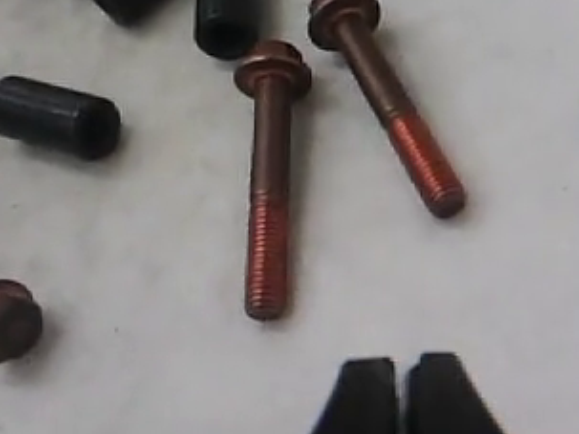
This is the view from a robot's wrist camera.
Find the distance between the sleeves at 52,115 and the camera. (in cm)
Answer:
25.9cm
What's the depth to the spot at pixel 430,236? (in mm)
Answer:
220mm
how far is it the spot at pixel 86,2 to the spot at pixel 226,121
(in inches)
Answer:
2.9in
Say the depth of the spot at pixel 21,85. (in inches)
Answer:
10.5in
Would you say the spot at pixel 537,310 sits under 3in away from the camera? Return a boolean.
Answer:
False
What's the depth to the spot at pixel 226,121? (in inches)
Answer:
10.1in
